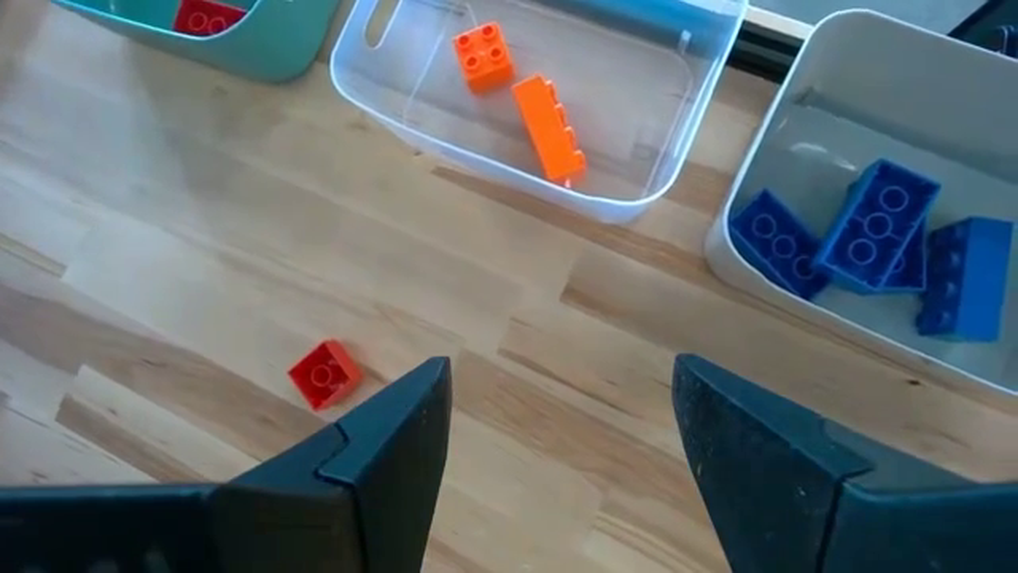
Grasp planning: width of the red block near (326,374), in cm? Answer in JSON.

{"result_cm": 3.7}

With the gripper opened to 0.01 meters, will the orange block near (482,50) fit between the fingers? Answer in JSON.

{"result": false}

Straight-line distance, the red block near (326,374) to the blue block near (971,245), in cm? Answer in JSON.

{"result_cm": 37.7}

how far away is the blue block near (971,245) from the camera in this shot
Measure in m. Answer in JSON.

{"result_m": 0.273}

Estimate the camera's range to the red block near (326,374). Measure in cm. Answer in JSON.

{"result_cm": 32.9}

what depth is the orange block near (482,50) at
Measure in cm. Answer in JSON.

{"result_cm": 33.0}

